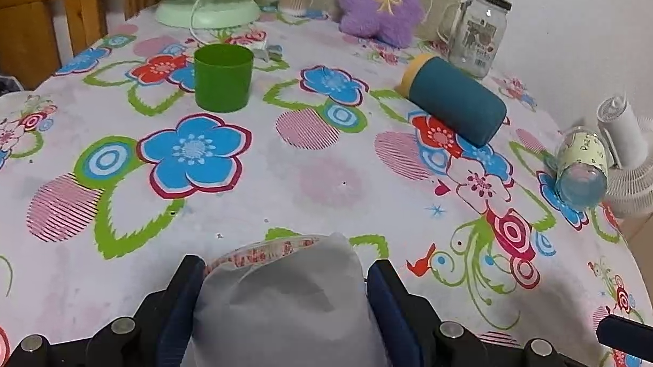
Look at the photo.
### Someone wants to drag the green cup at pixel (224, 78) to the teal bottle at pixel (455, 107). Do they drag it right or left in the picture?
Right.

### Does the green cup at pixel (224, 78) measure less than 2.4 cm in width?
No.

